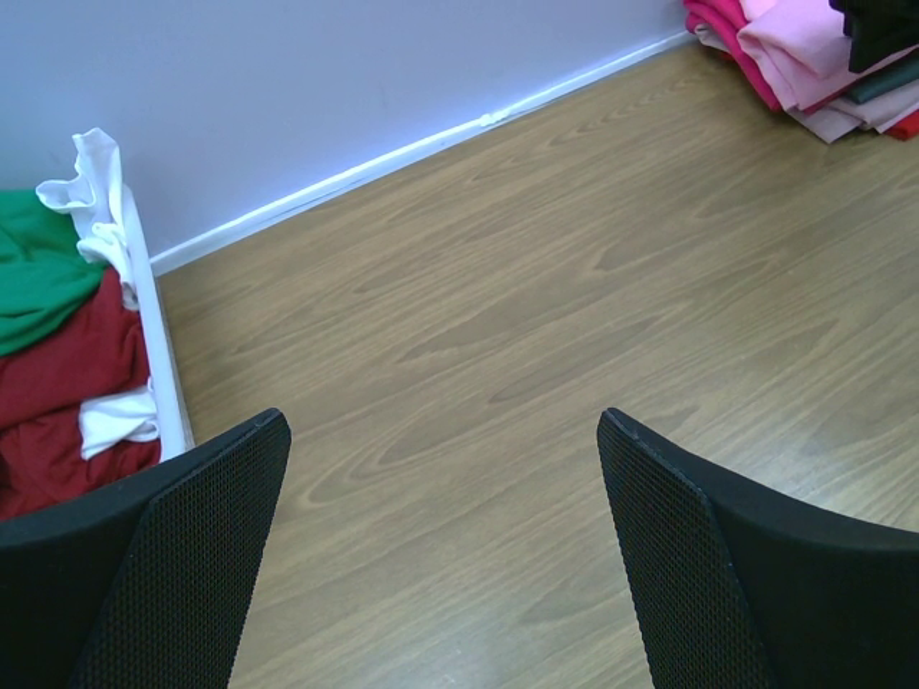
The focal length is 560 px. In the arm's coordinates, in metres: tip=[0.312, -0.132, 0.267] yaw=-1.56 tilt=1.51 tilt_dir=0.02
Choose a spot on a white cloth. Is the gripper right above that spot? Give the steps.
White cloth: pixel (119, 416)
Going straight down, the gripper lands at: (518, 616)
Offset right in the image ~ -0.286 m
Offset up in the image ~ 0.135 m
Image right, in the arm's axes = (cos(yaw), sin(yaw)) = (cos(-1.56), sin(-1.56)) = (0.011, -1.000)
Image up, in the arm's axes = (-sin(yaw), cos(yaw)) = (1.000, 0.011)
Move = offset right * image right + offset up * image up = -0.286 * (0.011, -1.000) + 0.135 * (1.000, 0.011) = (0.132, 0.287) m
Goal = tip + move = (0.312, -0.132) + (0.132, 0.287) = (0.444, 0.155) m
Length of the move = sqrt(0.132**2 + 0.287**2) = 0.316 m
Lined up (within 0.02 m)? 0.316 >= 0.02, so no
